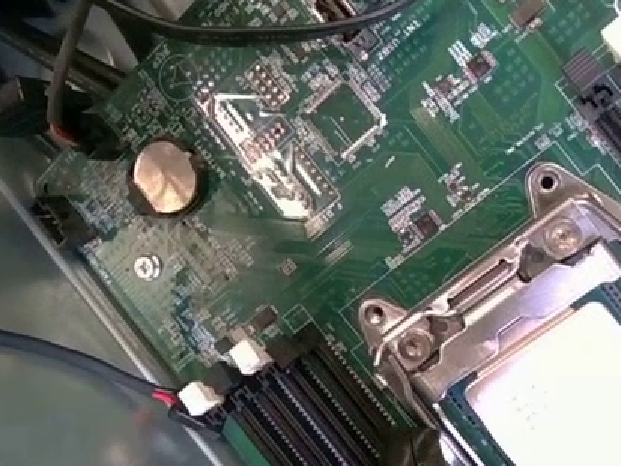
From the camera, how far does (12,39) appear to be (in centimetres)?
19.0

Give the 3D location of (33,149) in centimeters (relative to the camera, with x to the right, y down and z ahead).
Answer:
(-8.8, -2.6, 20.1)

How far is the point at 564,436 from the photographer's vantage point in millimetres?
139

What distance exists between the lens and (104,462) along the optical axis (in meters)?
0.14

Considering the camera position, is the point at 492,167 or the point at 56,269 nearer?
the point at 492,167

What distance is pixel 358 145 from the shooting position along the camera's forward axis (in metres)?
0.16

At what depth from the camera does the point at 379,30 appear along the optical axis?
0.15 meters

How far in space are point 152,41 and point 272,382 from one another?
11.0cm

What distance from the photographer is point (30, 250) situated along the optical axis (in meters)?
0.18

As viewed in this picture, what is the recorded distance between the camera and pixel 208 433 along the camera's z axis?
17.0 cm

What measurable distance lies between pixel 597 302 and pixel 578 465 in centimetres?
4.2

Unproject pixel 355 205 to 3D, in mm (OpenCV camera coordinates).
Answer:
(12, -7, 159)

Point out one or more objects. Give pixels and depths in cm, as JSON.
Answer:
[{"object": "cpu", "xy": [576, 396], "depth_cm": 13.7}, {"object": "green motherboard", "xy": [334, 268], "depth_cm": 16.3}]

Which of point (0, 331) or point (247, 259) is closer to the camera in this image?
point (0, 331)

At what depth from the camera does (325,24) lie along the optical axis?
0.437 feet

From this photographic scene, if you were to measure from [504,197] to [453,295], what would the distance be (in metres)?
0.03

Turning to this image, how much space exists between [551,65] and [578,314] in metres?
0.06

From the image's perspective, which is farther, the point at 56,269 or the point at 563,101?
the point at 56,269
